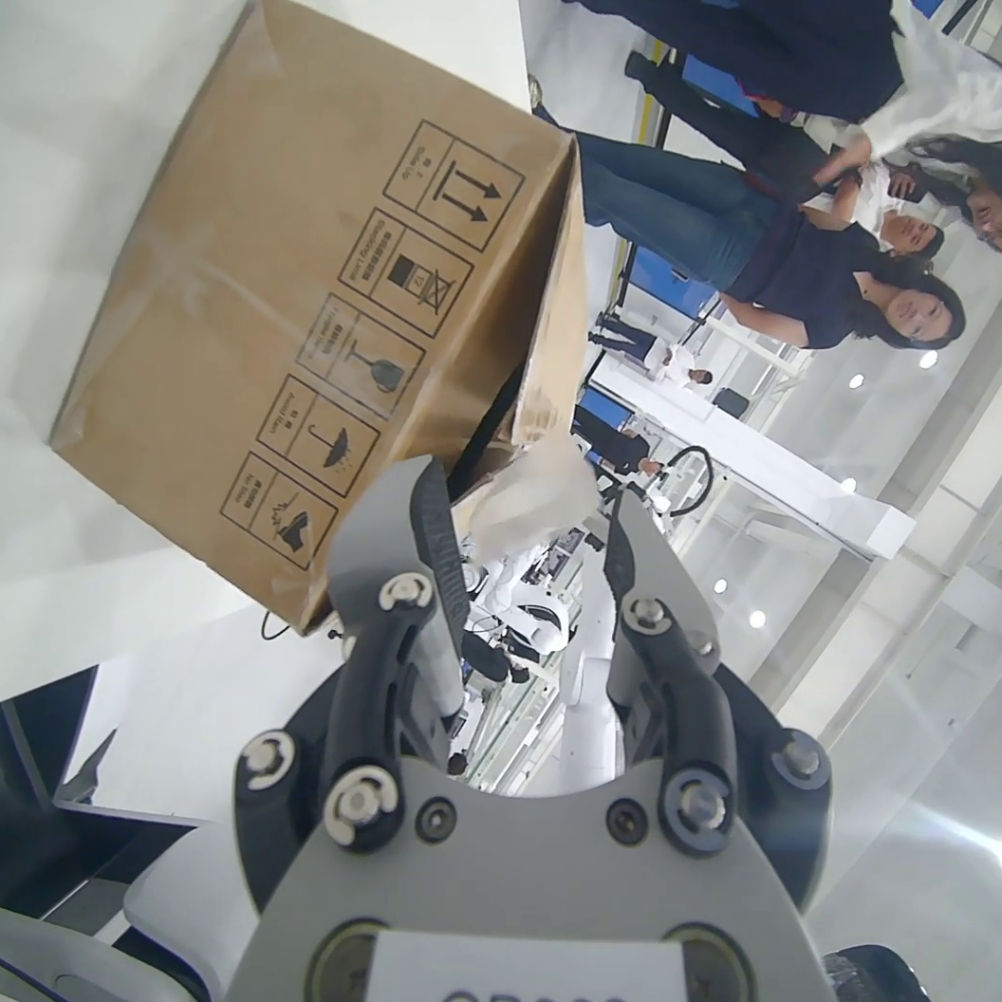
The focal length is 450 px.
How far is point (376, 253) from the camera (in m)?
0.180
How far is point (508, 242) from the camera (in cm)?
17.3
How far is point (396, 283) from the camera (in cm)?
18.0
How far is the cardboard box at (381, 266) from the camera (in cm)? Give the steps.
Physical size ≈ 23.3 cm
Edges: (229, 581), (470, 84)
Apparent size = √((470 - 229)² + (581 - 84)²) = 552 px
Distance from the camera = focal length × physical size / apparent size = 450 × 23.3 / 552 = 19.0 cm
